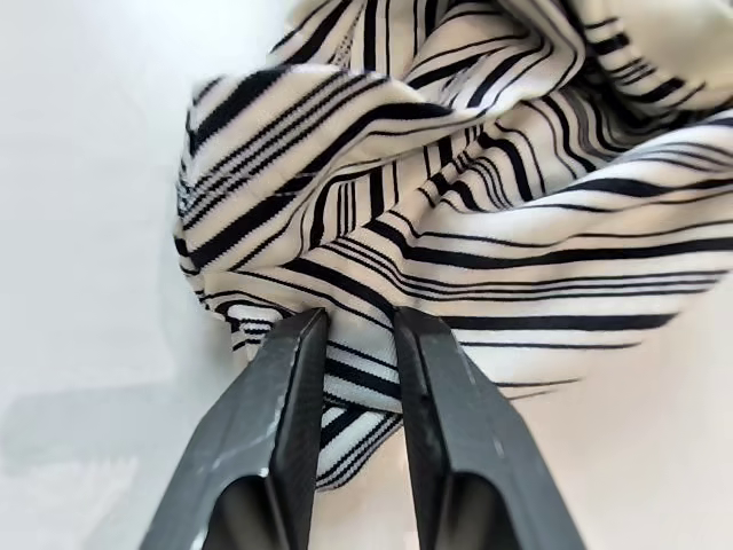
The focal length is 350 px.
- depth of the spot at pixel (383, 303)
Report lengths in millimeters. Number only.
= 99
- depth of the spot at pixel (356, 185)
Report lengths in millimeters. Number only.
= 99
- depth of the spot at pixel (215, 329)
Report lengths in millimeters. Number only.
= 97
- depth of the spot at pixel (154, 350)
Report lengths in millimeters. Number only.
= 97
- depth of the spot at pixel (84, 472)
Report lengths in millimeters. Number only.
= 88
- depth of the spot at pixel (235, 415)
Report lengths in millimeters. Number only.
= 61
